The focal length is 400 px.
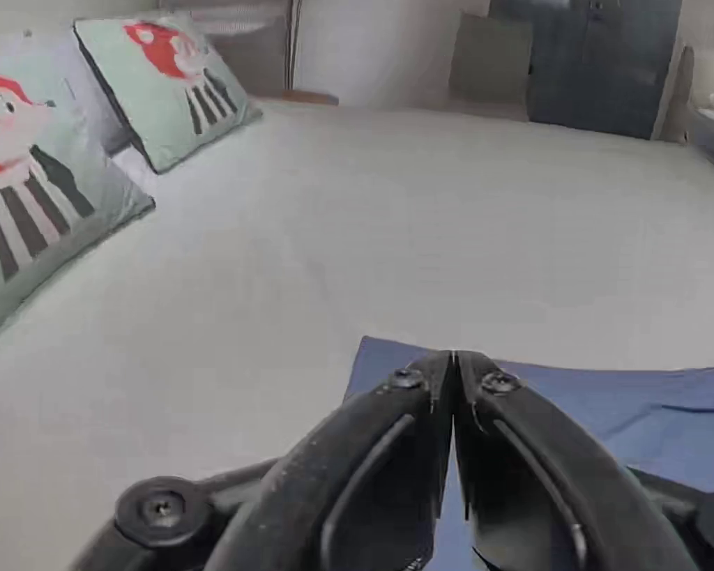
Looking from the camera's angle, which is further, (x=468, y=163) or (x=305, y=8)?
(x=305, y=8)

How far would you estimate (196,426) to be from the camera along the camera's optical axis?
1.124 feet

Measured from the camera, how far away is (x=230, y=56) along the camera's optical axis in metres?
1.740

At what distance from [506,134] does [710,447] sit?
929mm

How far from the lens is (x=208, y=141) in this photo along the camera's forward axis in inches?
33.39

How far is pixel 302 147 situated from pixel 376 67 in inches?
76.48

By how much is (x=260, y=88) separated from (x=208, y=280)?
2.017 m

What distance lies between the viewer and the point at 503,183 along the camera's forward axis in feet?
2.376

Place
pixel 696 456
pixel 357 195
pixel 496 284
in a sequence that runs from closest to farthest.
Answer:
pixel 696 456
pixel 496 284
pixel 357 195

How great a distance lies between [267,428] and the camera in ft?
1.130

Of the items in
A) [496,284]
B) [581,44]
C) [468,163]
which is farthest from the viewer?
[581,44]

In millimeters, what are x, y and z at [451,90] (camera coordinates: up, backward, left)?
(915, -1666, -422)

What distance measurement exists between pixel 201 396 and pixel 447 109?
1475mm

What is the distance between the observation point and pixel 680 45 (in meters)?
1.771

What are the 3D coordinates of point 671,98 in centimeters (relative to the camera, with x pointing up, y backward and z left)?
(130.7, -202.9, -230.0)

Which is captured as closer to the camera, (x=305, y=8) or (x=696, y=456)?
(x=696, y=456)

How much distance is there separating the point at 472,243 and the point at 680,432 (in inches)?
14.89

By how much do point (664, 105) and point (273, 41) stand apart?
286.6 cm

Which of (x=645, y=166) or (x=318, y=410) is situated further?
(x=645, y=166)

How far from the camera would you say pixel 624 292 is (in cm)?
45.6

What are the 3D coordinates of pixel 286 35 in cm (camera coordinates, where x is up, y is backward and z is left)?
(157.9, -225.2, 54.8)

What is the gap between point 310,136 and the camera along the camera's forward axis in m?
0.915

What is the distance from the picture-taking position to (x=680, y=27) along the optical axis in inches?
66.46
